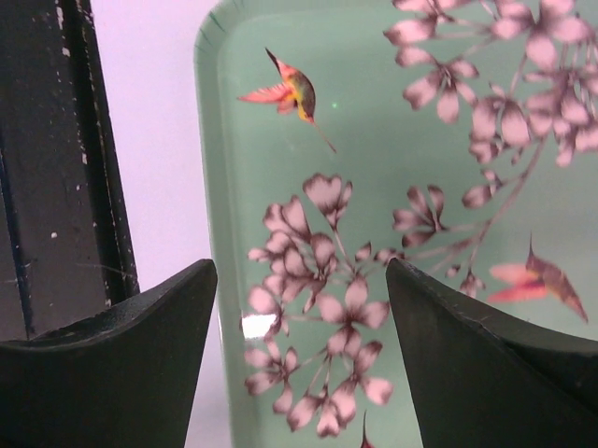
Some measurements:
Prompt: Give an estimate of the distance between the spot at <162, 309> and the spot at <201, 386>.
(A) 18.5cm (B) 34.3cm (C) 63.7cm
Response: A

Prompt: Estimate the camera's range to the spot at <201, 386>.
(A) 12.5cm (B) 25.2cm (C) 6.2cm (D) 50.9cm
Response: B

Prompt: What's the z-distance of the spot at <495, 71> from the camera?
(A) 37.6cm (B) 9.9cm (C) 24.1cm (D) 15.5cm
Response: C

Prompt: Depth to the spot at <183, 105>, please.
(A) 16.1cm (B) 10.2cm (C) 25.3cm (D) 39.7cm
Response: C

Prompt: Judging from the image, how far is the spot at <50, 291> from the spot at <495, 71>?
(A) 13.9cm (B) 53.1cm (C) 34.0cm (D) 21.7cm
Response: C

